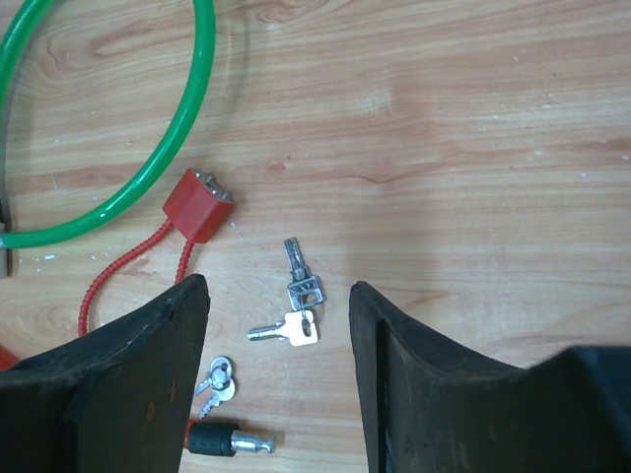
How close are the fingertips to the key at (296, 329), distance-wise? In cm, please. Close to 9.2 centimetres.
